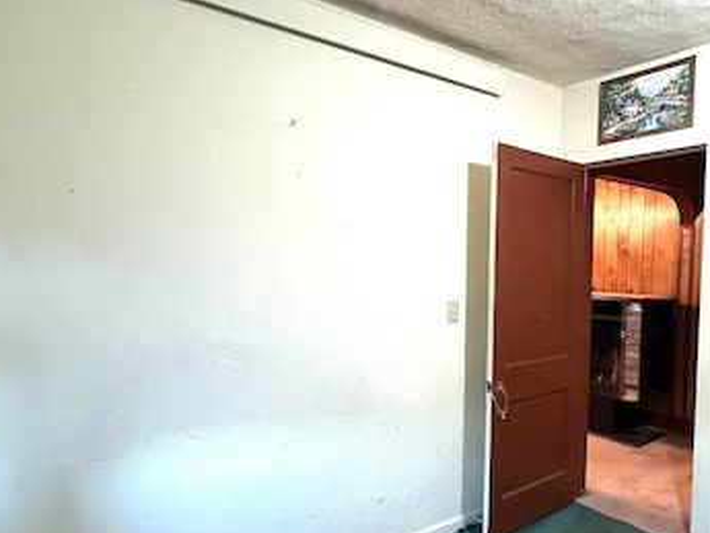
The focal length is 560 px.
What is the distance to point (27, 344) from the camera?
6.28 feet

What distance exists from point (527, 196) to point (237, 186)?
137 centimetres

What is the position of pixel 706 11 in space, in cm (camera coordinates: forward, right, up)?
(209, 138, 100)

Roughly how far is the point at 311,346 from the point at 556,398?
143cm

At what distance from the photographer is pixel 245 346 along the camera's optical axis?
2.22 meters

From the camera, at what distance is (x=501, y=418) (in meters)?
2.60

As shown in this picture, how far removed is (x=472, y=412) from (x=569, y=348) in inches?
26.8

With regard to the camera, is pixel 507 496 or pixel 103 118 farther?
pixel 507 496

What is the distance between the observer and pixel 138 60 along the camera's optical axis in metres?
2.08

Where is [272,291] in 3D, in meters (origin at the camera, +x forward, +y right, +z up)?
(2.27, -0.29, -0.11)

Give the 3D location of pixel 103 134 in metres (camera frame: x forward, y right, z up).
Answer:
(2.02, -0.75, 0.39)

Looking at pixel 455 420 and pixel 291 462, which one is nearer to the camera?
pixel 291 462

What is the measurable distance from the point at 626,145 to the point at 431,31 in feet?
3.63

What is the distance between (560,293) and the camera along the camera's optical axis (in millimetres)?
2890

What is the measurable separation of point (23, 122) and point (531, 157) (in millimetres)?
1987

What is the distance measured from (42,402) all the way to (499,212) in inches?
74.1

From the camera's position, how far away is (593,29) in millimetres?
2361

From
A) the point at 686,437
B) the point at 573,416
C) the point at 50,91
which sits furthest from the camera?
the point at 686,437

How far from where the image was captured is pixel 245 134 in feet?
7.34

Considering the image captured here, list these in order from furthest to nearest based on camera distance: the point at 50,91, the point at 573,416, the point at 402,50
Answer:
the point at 573,416
the point at 402,50
the point at 50,91

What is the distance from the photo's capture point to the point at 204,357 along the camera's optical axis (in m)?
2.15

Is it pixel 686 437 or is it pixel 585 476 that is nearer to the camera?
pixel 585 476

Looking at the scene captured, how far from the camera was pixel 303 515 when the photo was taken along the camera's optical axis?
2.32m
